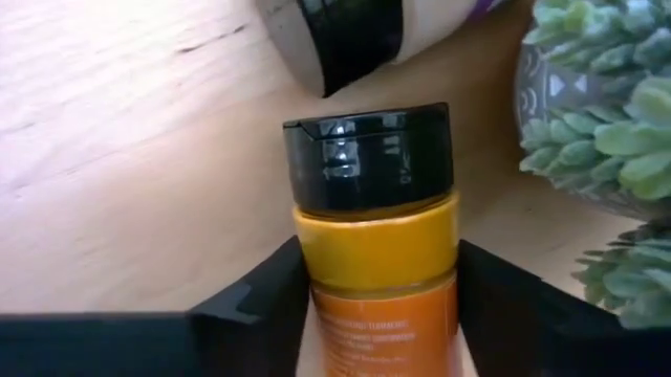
What width must the gripper clear to close on the black cap at x=371, y=157 in inches? Just the number.
Answer: 0.8
From where this photo was taken, how far away is the black cap at x=371, y=157 in inches? Just the number.
Answer: 3.0
I'm curious how long the black cap at x=371, y=157 is. Report lengths in inches. Just the number.
Answer: 1.6
